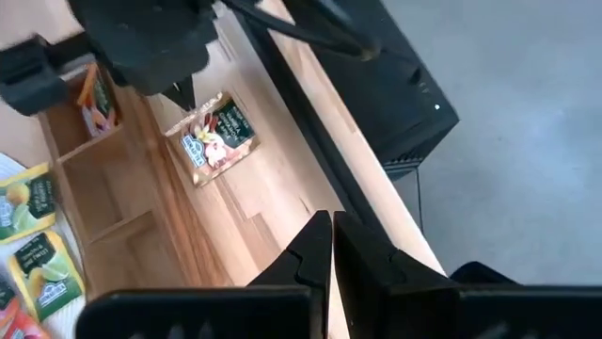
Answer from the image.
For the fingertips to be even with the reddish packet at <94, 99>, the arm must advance 7.5 in.
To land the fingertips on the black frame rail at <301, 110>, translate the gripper 0.6 in to the left, 0.3 in up and 7.4 in forward.
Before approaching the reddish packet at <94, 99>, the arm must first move 8.2 in to the left and 0.8 in up.
